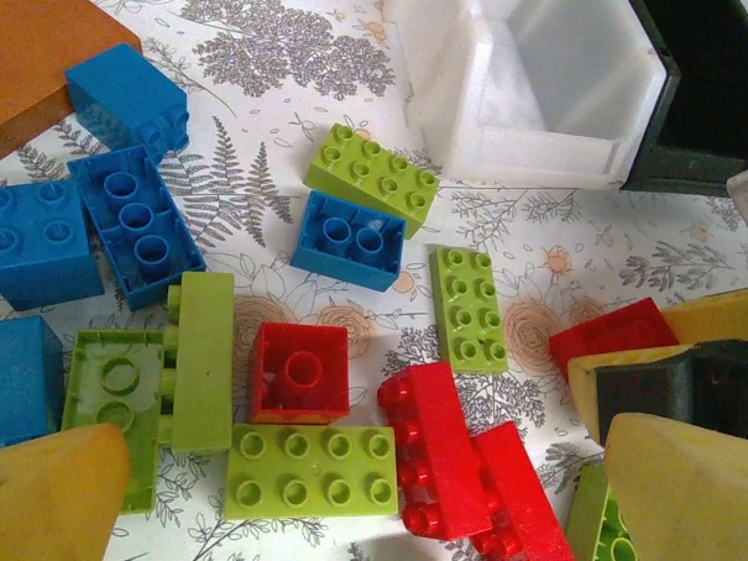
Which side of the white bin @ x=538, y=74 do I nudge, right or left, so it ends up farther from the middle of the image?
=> left
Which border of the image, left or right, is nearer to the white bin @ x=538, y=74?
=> right
